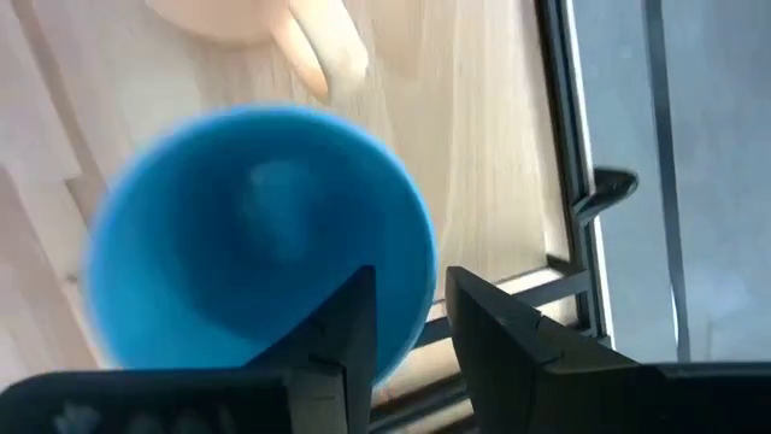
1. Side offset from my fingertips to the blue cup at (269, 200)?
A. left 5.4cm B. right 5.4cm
A.
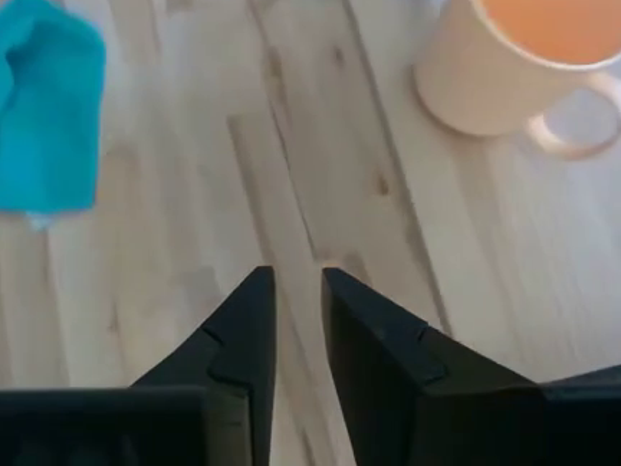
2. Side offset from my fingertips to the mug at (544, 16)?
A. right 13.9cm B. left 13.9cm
A.
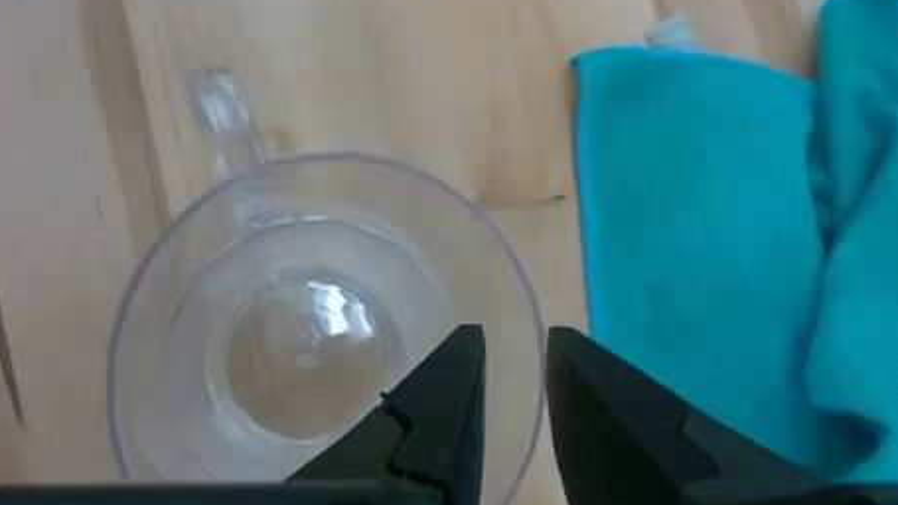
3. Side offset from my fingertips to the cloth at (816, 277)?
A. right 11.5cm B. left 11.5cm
A.
